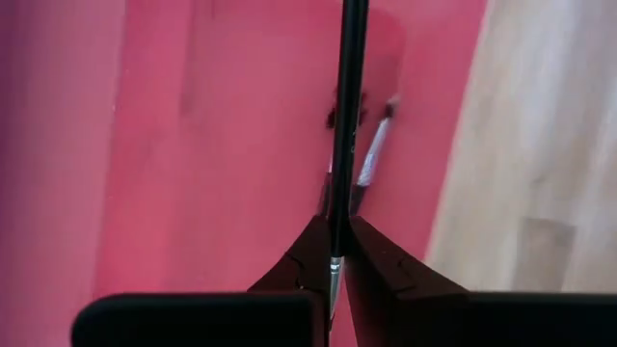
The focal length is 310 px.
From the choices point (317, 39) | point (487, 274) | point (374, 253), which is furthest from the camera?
point (487, 274)

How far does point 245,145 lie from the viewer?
190 mm

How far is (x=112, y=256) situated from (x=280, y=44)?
0.167 metres

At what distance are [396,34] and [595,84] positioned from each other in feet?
0.418

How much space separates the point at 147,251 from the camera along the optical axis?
0.195 metres

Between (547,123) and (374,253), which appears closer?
(374,253)

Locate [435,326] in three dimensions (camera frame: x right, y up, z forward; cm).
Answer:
(1.7, -2.1, 4.3)

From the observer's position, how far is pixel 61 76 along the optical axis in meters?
0.178

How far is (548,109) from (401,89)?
0.093 meters

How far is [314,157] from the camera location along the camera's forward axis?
0.627 feet

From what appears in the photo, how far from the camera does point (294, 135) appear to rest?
0.189m

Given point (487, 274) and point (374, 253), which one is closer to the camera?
point (374, 253)

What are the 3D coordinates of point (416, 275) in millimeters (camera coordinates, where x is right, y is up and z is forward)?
(22, -20, 64)

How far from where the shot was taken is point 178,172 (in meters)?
0.191

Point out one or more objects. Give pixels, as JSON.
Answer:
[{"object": "thin dark-handled paintbrush", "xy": [347, 116]}]

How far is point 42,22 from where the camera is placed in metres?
0.175

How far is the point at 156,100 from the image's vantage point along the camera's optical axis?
0.608 feet

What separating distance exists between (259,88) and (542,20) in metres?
0.174
